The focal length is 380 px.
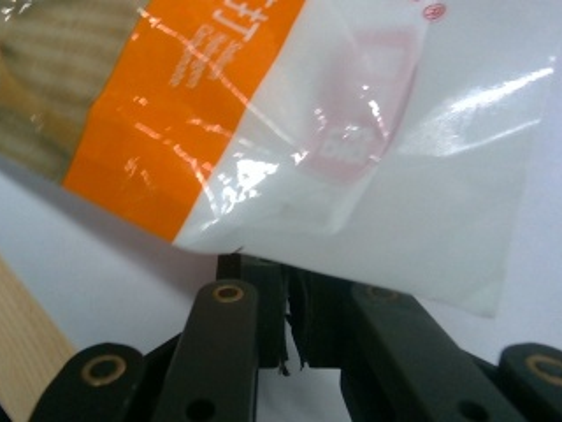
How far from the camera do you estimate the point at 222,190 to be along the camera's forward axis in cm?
8.5

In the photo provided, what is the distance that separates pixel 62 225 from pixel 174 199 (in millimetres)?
48

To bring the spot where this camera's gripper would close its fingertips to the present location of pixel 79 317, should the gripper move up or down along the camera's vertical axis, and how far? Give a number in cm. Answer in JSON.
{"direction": "down", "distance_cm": 2.7}

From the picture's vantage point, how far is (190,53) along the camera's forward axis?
0.11 meters

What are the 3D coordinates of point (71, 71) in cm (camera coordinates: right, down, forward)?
(-6.2, -4.2, 10.8)

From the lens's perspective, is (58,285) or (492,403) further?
(58,285)

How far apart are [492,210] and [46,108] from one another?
0.14 meters

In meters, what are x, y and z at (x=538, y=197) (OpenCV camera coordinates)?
(0.083, -0.004, 0.132)

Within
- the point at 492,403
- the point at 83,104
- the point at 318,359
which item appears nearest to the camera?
the point at 492,403

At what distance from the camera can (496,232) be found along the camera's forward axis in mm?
126

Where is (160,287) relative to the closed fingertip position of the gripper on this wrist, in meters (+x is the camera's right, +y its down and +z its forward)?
(-0.037, 0.018, 0.007)

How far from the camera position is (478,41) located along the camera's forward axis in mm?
140

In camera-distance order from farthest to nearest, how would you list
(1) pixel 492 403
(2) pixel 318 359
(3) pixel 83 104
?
1. (3) pixel 83 104
2. (2) pixel 318 359
3. (1) pixel 492 403

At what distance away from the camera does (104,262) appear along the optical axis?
0.12m

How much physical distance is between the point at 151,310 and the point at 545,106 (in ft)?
0.49

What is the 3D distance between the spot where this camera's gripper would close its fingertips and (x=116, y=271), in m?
0.05

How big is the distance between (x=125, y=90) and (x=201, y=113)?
0.02m

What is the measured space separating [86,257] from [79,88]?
0.05 metres

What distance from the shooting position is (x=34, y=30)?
0.11 meters

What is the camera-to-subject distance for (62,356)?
11.6 cm

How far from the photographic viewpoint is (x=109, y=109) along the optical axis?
0.344 ft

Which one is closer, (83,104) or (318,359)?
(318,359)

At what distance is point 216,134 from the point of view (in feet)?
0.35

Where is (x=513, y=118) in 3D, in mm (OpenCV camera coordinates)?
(77, -31, 133)

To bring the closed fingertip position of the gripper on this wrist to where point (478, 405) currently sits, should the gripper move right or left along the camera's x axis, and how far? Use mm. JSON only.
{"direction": "right", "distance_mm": 25}

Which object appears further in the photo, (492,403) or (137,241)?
(137,241)
